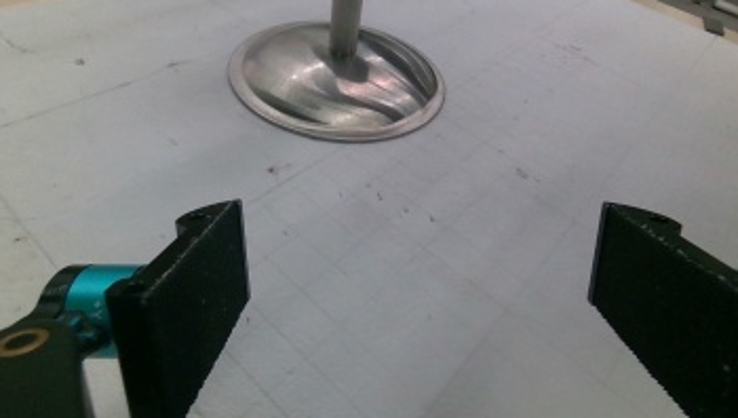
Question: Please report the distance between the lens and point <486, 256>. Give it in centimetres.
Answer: around 22.6 cm

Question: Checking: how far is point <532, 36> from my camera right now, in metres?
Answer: around 0.406 m

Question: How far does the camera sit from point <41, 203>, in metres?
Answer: around 0.211 m

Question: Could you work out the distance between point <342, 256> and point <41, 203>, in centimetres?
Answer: around 14.1 cm

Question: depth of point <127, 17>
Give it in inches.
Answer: around 13.0 in

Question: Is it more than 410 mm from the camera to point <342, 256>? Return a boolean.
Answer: false

